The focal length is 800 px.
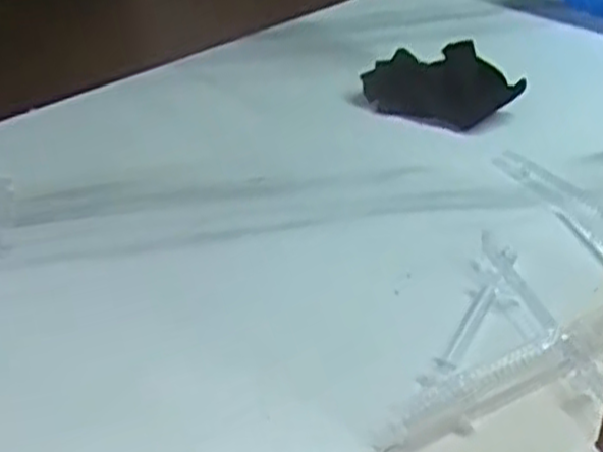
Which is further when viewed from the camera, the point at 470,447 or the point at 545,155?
the point at 545,155

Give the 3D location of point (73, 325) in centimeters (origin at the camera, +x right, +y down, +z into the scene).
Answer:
(-15.6, 6.8, 56.0)

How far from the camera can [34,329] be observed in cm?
57.1

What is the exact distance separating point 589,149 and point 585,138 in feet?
0.03

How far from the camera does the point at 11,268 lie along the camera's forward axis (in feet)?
1.94

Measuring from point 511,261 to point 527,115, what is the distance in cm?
19.7

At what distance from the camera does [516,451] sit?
0.43 metres

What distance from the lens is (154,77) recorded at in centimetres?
80.4

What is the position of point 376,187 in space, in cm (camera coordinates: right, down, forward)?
(6.1, -3.1, 64.7)

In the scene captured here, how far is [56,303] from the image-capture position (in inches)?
22.53

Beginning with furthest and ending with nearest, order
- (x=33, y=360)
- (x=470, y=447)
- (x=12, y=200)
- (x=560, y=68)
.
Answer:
(x=560, y=68), (x=12, y=200), (x=33, y=360), (x=470, y=447)

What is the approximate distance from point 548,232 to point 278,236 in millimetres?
195

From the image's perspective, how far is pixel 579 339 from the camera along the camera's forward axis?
47.0cm

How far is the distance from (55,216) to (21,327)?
0.11 m

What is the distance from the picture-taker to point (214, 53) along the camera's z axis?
2.720 ft

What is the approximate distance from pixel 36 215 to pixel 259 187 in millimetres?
174

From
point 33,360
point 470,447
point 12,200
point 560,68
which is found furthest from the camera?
point 560,68

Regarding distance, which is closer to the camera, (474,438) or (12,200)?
(474,438)

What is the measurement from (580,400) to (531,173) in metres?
0.24

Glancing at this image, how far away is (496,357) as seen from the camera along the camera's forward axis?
1.538 ft

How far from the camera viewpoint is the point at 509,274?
0.52m

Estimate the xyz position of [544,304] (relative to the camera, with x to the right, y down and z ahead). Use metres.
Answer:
(0.155, 0.050, 0.507)
